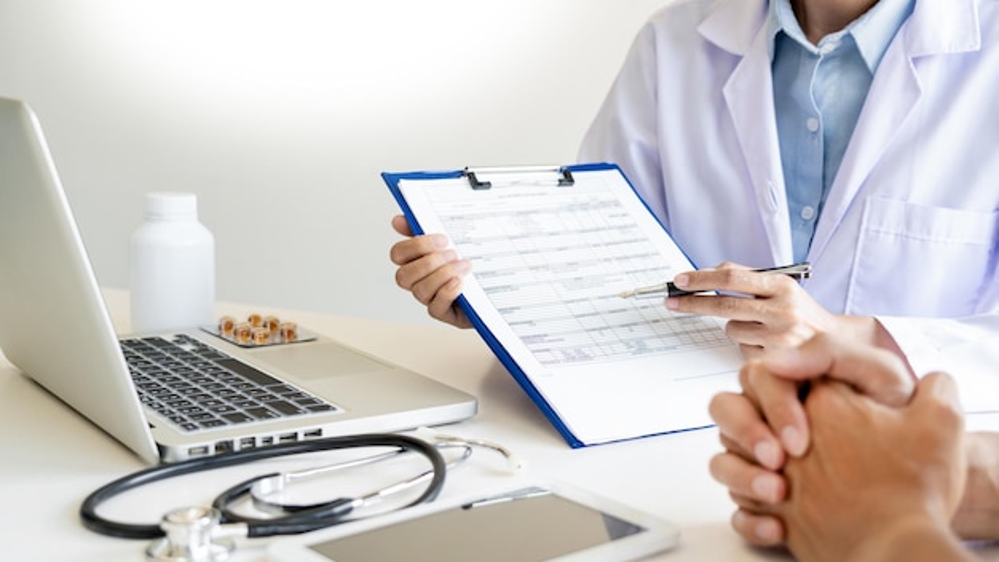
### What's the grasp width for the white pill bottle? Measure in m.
0.08 m.

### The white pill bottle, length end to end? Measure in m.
0.12 m.

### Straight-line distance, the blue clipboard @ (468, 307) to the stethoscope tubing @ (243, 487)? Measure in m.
0.33 m.

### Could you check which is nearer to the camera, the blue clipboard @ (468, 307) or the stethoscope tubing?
The stethoscope tubing.

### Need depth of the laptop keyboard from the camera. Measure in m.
1.56 m.

